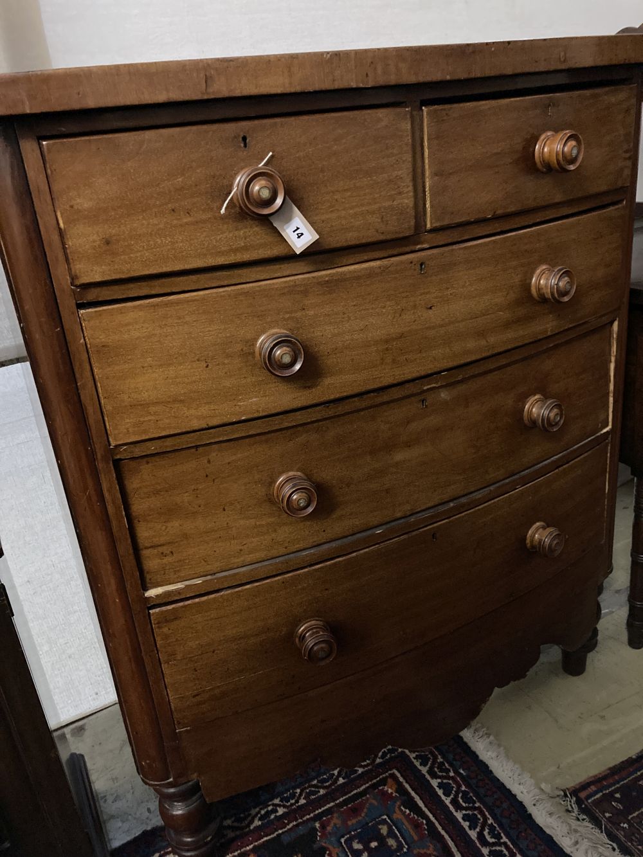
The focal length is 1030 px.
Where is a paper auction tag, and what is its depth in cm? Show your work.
Location: (293, 226)
Edge pixels: (280, 207), (308, 246)
Span in the image = √((308 − 280)² + (246 − 207)²) = 48 px
True span ≈ 5.3 cm
Depth = focal length × true span ÷ span in the image = 1030 × 5.3 ÷ 48 = 113.7 cm
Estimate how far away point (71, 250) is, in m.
1.110
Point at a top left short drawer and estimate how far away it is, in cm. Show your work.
Location: (199, 174)
Edge pixels: (58, 210), (410, 166)
Span in the image = √((410 − 58)² + (210 − 166)²) = 355 px
True span ≈ 38.9 cm
Depth = focal length × true span ÷ span in the image = 1030 × 38.9 ÷ 355 = 112.9 cm
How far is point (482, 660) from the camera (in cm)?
156.0
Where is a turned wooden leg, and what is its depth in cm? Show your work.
Location: (583, 650)
Edge pixels: (570, 674), (602, 584)
Span in the image = √((602 − 570)² + (674 − 584)²) = 96 px
True span ≈ 17.5 cm
Depth = focal length × true span ÷ span in the image = 1030 × 17.5 ÷ 96 = 187.8 cm
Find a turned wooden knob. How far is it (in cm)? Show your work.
Location: (259, 191)
Edge pixels: (239, 173), (279, 209)
Span in the image = √((279 − 239)² + (209 − 173)²) = 54 px
True span ≈ 5.8 cm
Depth = focal length × true span ÷ span in the image = 1030 × 5.8 ÷ 54 = 110.6 cm
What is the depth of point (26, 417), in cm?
164.5
